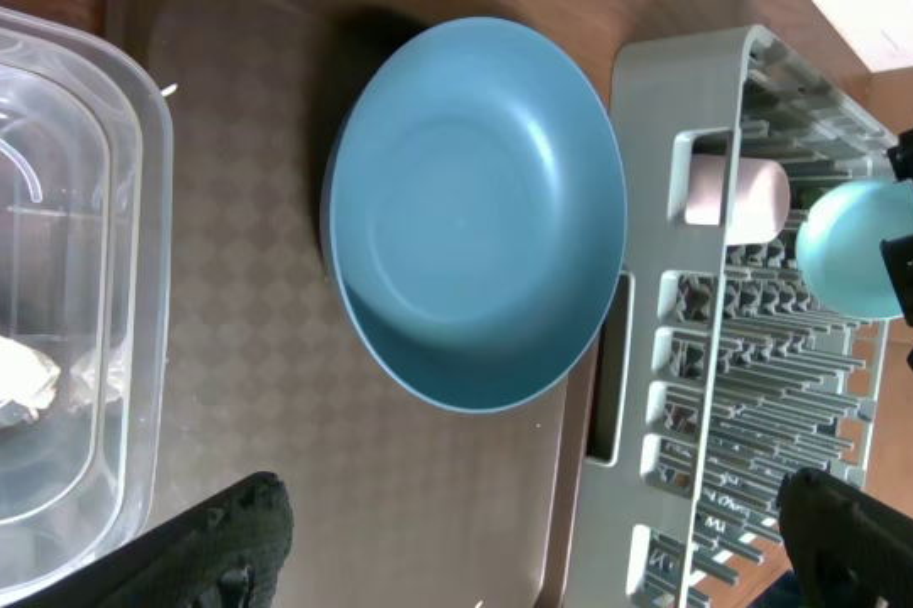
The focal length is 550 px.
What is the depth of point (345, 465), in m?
0.296
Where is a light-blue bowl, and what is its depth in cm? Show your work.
Pixel: (868, 213)
Endpoints: (858, 181), (858, 318)
Size in the image = 318 - 181 = 137 px
Physical size ≈ 10.8 cm
Depth = focal length * physical size / size in the image = 550 * 10.8 / 137 = 43.4 cm
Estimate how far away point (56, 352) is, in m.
0.196
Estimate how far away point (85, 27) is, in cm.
20.0
